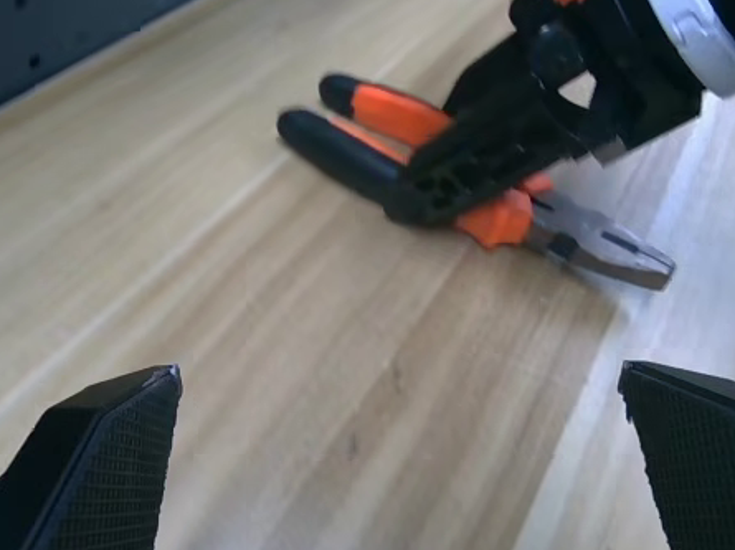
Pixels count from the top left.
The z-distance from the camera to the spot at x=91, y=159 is 9.6 in.
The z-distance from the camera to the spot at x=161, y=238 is 8.9 in.
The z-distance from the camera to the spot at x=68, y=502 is 2.5 in.
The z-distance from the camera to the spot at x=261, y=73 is 11.8 in.
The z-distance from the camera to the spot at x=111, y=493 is 2.9 in.
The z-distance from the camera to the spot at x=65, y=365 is 7.4 in.
